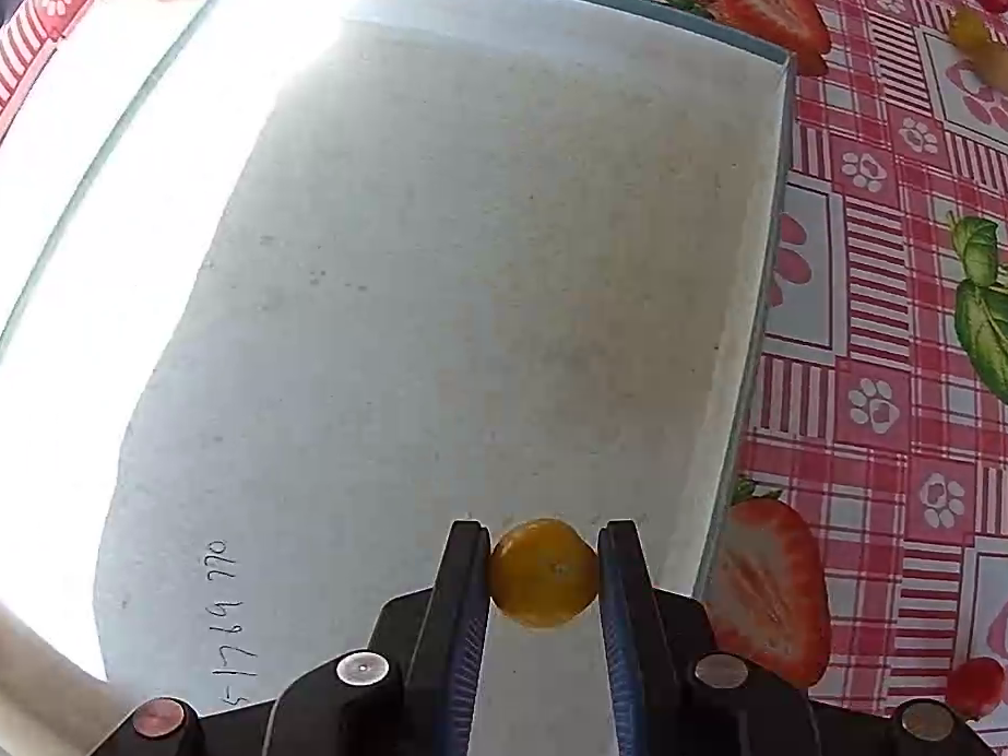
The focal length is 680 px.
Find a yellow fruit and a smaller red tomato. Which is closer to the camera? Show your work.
Yellow fruit: at (540, 566), depth ≈ 11.4 cm
Smaller red tomato: at (976, 684), depth ≈ 15.8 cm
Depths: 11.4 < 15.8
Answer: yellow fruit
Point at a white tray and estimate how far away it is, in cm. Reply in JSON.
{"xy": [418, 246], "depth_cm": 20.2}
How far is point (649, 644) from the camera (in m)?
0.084
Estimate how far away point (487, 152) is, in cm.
21.5
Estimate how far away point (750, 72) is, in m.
0.207
